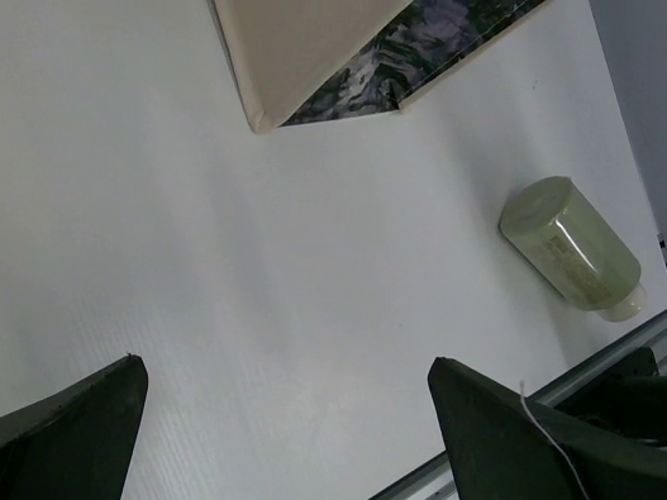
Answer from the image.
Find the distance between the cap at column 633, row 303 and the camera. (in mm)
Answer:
The depth of the cap at column 633, row 303 is 463 mm.
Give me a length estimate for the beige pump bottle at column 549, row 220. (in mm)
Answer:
Measured end to end, the beige pump bottle at column 549, row 220 is approximately 163 mm.
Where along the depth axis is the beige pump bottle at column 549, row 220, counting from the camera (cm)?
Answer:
The z-distance from the camera to the beige pump bottle at column 549, row 220 is 41.3 cm.
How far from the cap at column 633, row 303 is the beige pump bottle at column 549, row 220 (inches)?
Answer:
The 3D distance between the beige pump bottle at column 549, row 220 and the cap at column 633, row 303 comes to 5.4 in.
